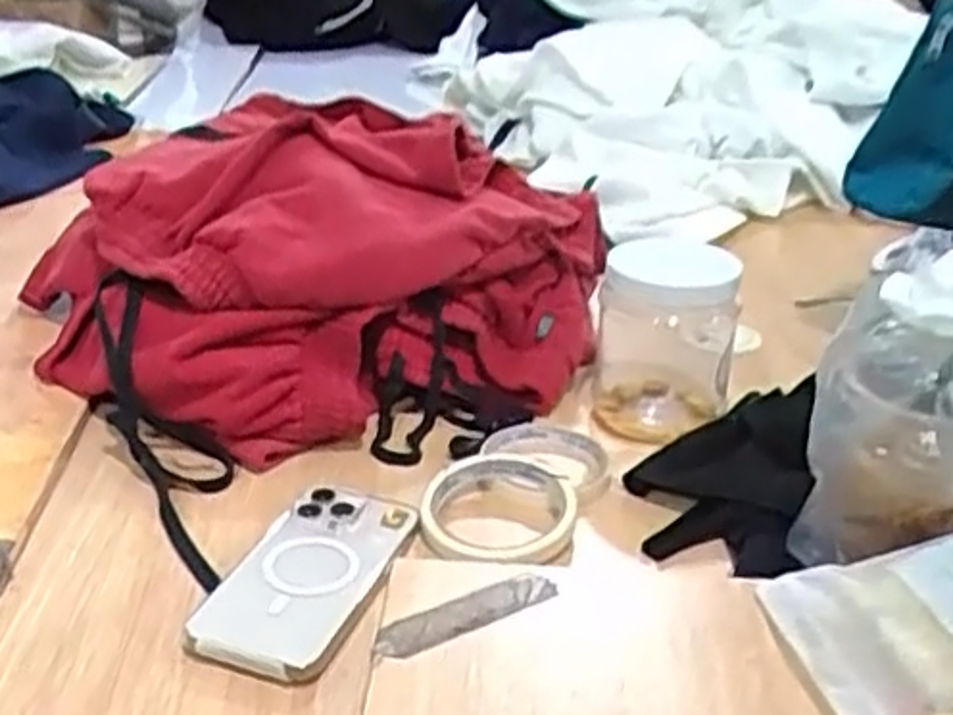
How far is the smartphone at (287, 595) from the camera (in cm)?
63.0
